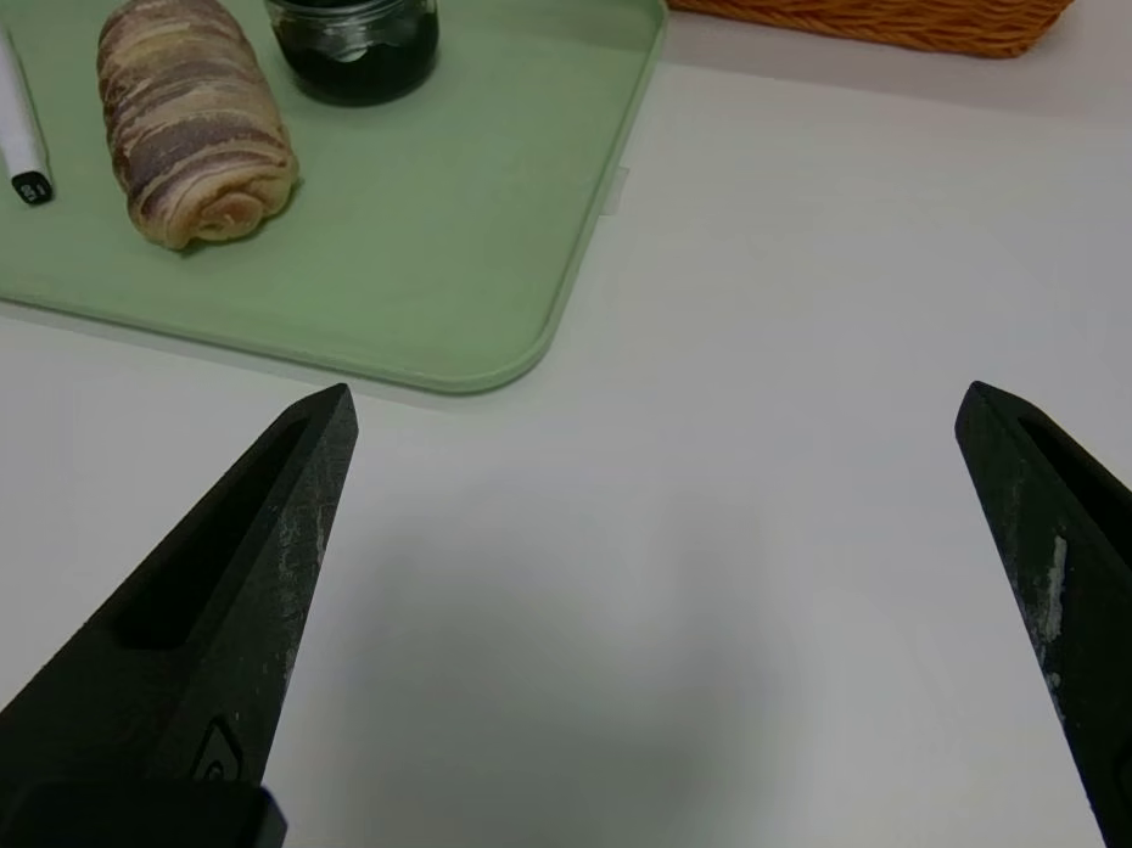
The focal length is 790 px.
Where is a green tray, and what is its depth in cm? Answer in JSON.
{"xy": [398, 284], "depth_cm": 31.1}
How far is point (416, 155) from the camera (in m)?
0.35
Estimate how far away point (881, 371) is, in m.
0.29
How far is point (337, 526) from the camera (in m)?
0.26
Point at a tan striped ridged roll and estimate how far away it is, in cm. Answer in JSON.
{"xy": [197, 132], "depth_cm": 29.8}
